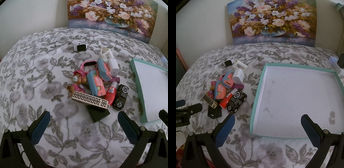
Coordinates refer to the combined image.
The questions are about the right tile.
the spot at x=269, y=42 camera depth: 481 mm
the spot at x=269, y=73 camera depth: 282 mm
the black toy car at x=237, y=102 camera depth: 208 mm
